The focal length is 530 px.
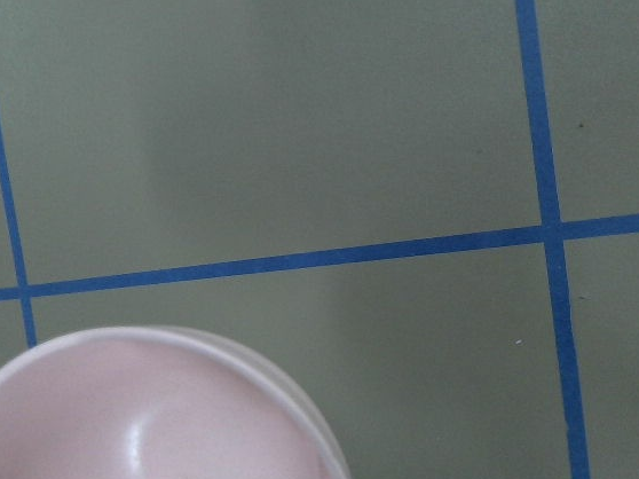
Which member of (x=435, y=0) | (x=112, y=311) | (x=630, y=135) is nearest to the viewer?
(x=630, y=135)

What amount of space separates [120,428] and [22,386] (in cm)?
3.9

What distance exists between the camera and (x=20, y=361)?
17.8cm

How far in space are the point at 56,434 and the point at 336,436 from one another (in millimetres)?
204

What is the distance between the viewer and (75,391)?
190mm

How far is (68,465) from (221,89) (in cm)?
25.0

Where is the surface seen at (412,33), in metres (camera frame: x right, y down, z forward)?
(0.056, -0.124, 0.319)

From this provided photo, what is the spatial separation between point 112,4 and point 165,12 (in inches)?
1.77

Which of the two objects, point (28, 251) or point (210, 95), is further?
point (28, 251)

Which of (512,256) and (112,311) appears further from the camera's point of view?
(112,311)

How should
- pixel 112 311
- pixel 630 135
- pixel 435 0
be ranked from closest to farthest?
pixel 630 135 < pixel 435 0 < pixel 112 311

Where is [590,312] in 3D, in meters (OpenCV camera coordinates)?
(0.154, 0.041, 0.304)

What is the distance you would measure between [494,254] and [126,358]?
8.51 inches

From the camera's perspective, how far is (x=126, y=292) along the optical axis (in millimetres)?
393

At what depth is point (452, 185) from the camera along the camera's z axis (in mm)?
320

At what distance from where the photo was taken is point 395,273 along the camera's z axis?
1.096 ft

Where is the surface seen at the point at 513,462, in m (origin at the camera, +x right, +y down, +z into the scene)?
(0.117, 0.135, 0.323)

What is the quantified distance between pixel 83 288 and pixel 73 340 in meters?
0.246

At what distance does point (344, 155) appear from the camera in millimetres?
337

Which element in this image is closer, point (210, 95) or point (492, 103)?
point (492, 103)

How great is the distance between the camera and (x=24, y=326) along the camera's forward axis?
1.387 ft

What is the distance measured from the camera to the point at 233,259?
36.6 cm

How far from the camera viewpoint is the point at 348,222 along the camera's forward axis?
13.39 inches
